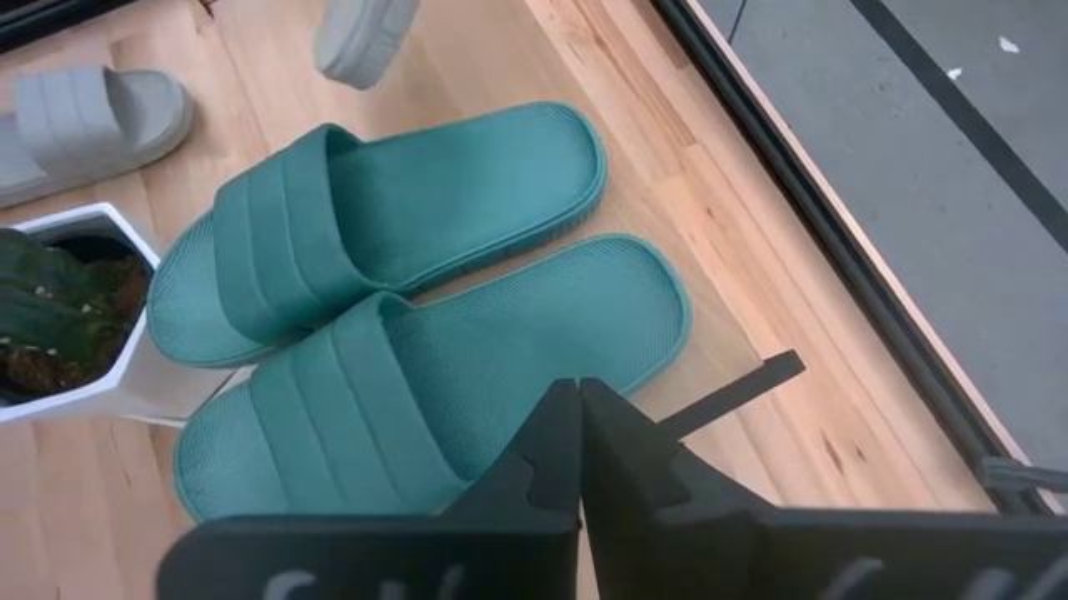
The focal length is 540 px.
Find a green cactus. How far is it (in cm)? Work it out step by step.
Pixel: (57, 314)
Endpoints: (42, 351), (67, 254)
Span in pixels = sqrt((67 - 42)^2 + (351 - 254)^2) = 100 px
Real span ≈ 6.0 cm
Depth = focal length * real span / span in pixels = 540 * 6.0 / 100 = 32.4 cm
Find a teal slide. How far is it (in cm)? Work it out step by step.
Pixel: (354, 219)
Endpoints: (149, 300), (586, 122)
Span in pixels = sqrt((586 - 149)^2 + (300 - 122)^2) = 472 px
Real span ≈ 25.9 cm
Depth = focal length * real span / span in pixels = 540 * 25.9 / 472 = 29.6 cm
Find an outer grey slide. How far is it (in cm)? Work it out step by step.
Pixel: (97, 122)
Endpoints: (73, 69), (103, 179)
Span in pixels = sqrt((103 - 73)^2 + (179 - 69)^2) = 114 px
Real span ≈ 9.8 cm
Depth = focal length * real span / span in pixels = 540 * 9.8 / 114 = 46.4 cm
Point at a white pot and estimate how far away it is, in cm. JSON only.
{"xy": [154, 390], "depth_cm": 35.1}
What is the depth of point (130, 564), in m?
0.415
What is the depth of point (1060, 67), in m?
1.452
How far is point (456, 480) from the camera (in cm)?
22.4
